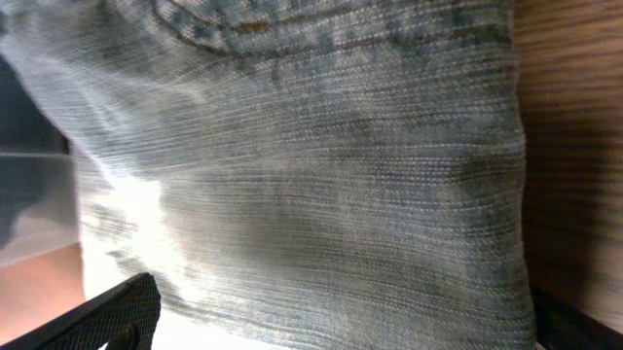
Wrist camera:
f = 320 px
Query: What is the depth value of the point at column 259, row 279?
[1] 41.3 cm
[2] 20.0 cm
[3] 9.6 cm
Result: 3
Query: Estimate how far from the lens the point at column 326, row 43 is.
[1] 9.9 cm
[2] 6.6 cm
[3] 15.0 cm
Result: 2
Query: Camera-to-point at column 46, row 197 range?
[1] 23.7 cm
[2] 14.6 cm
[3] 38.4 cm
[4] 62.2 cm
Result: 1
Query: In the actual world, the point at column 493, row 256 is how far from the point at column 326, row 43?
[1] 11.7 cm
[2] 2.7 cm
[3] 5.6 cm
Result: 3
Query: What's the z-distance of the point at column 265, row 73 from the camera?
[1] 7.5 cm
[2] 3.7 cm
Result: 1
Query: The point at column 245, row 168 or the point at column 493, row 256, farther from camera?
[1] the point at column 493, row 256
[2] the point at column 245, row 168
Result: 2
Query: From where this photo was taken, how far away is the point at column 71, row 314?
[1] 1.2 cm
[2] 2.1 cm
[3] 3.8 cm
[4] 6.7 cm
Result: 4
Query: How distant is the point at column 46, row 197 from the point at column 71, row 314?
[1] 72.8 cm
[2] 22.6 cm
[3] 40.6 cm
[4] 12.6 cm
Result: 2
